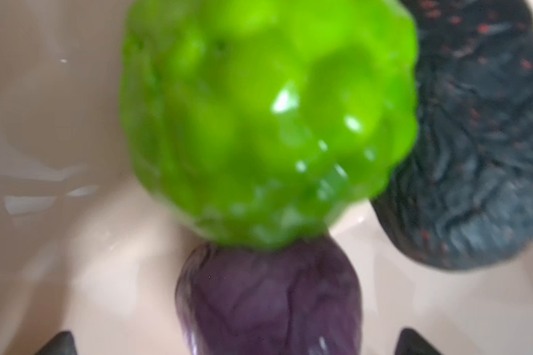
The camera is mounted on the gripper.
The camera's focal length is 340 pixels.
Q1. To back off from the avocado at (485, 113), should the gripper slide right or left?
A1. left

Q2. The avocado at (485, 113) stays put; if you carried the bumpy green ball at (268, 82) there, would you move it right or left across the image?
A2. right

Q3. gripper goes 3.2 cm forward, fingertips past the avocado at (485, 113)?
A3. yes

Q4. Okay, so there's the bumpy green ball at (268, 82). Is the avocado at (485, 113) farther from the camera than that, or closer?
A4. farther

